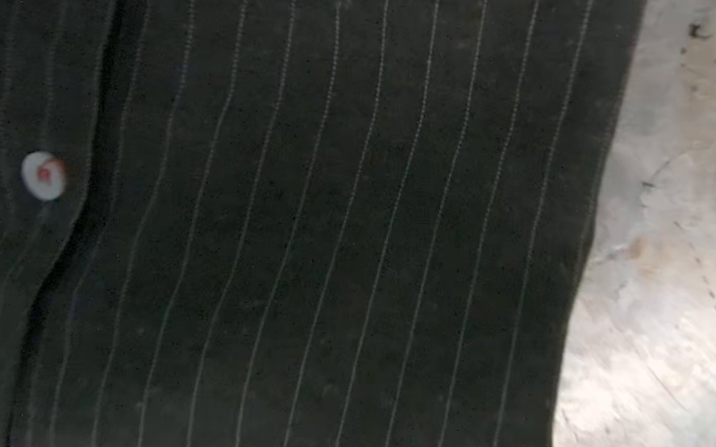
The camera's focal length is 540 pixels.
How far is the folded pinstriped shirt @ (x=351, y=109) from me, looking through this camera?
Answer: 144 mm
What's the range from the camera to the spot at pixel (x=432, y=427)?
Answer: 133 mm
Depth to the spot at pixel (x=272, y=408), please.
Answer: 142 mm
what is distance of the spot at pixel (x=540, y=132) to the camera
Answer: 131 mm
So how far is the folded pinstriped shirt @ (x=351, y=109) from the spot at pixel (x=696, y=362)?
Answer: 119 mm
